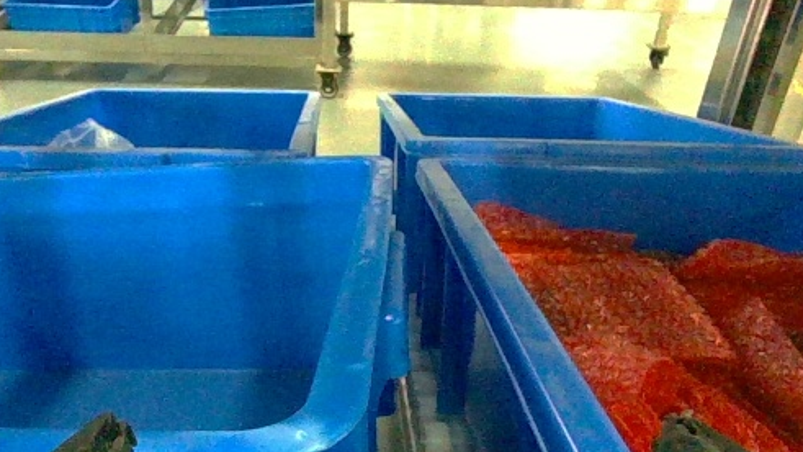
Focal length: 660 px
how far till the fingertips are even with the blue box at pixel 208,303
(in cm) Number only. 33.4
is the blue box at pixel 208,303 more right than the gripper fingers no
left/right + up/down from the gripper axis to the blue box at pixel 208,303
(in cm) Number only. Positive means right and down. [-10.7, 18.5]
